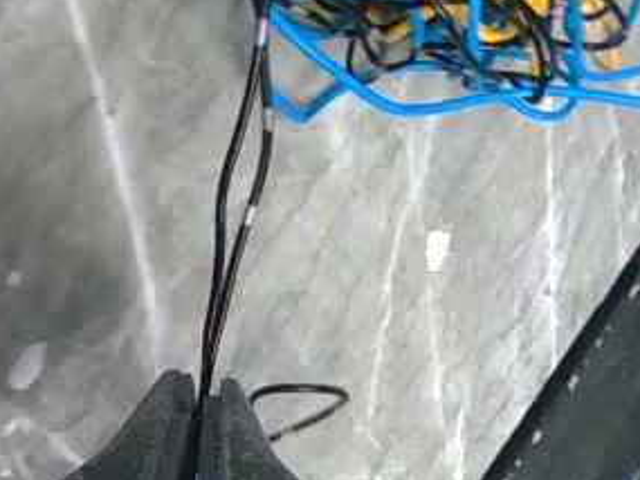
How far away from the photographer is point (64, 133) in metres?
0.15

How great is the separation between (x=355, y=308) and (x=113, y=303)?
64 mm

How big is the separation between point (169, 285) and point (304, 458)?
5.9 centimetres

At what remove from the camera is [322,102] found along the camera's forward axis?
188 millimetres

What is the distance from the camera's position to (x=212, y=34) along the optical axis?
0.553ft

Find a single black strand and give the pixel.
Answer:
(236, 187)

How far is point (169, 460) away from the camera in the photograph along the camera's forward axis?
4.08 inches

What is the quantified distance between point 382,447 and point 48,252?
0.11m

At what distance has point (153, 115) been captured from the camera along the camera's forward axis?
0.534 feet

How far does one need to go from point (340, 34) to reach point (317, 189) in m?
0.03

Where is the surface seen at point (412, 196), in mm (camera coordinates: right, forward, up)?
(20, 219, 10)

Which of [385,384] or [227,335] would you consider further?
[385,384]

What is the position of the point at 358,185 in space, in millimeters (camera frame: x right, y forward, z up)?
(7, 204, 11)

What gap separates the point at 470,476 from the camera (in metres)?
0.26

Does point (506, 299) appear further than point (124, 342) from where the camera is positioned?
Yes

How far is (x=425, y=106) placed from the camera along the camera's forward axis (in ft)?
0.65

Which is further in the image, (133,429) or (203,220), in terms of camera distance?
(203,220)

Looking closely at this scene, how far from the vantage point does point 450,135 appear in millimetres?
224
